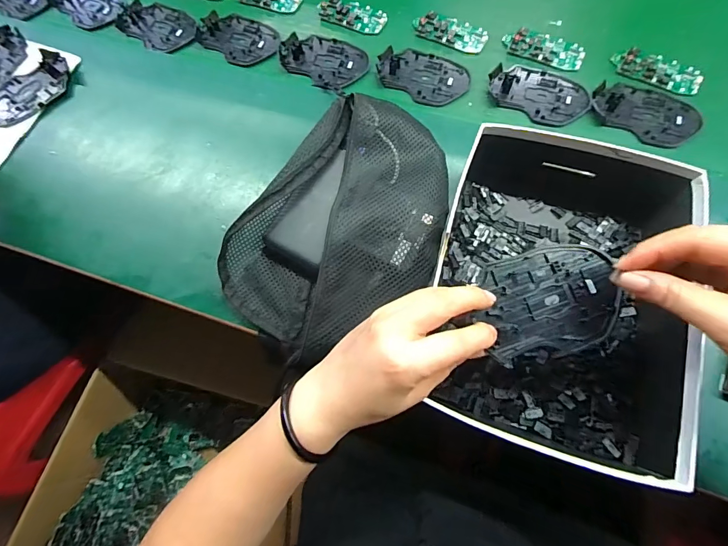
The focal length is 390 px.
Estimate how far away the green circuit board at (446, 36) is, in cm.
51.3
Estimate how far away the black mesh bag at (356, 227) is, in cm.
39.4
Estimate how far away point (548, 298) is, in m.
0.28
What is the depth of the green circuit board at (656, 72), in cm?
47.0
